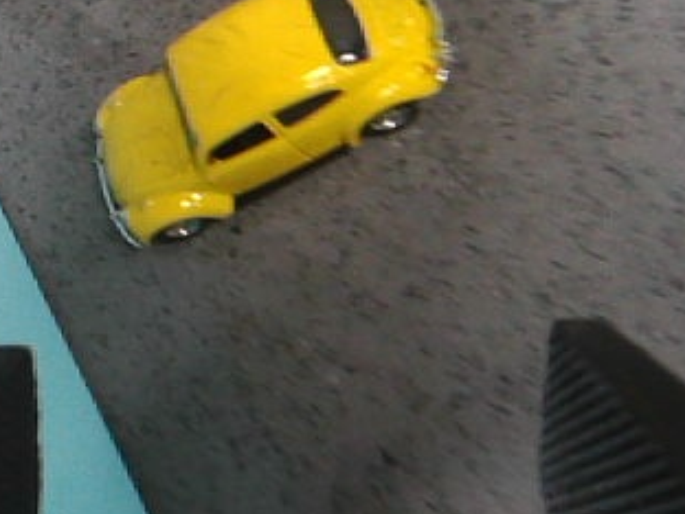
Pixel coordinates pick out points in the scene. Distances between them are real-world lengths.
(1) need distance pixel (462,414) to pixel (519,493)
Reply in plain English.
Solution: Straight-line distance, pixel (462,414) to pixel (519,493): 2.3cm.
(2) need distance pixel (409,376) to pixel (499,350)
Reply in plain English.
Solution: Straight-line distance, pixel (409,376) to pixel (499,350): 2.5cm.
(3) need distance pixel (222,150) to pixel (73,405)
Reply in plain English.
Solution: Straight-line distance, pixel (222,150) to pixel (73,405): 8.1cm.
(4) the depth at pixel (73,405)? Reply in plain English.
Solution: Looking through the camera, pixel (73,405) is about 30.1cm away.
